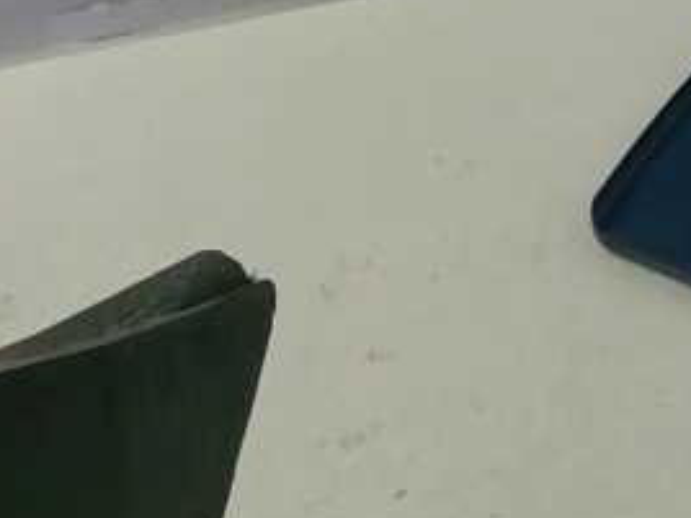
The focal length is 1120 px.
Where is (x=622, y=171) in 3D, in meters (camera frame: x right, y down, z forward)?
(0.141, -0.044, 0.560)

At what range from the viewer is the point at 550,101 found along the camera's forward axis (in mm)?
618

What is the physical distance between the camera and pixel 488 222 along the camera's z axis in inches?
22.48

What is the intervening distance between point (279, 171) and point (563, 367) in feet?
0.691

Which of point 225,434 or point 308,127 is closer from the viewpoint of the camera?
point 225,434

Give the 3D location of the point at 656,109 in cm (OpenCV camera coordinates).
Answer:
(16.9, -8.1, 59.3)

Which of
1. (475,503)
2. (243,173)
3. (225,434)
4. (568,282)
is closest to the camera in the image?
(225,434)

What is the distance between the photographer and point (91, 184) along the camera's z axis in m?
0.667

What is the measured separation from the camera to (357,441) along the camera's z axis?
19.99 inches

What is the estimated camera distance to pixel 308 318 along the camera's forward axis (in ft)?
1.840

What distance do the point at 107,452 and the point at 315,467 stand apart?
396 mm

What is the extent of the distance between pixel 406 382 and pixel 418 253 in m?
0.076

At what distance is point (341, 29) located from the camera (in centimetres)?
70.7

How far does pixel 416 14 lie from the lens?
0.701 metres

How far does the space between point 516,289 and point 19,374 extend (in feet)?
1.465

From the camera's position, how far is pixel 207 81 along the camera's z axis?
2.317ft

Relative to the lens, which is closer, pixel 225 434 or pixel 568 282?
pixel 225 434

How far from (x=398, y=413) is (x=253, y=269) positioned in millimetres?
123

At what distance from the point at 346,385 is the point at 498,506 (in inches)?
3.80

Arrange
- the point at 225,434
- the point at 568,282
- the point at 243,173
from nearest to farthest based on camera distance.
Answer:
the point at 225,434
the point at 568,282
the point at 243,173

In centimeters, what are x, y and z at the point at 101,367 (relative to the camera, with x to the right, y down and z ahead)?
(-2.1, 1.0, 11.2)

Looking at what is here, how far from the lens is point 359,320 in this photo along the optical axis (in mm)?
551

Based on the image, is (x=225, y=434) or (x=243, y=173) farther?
(x=243, y=173)
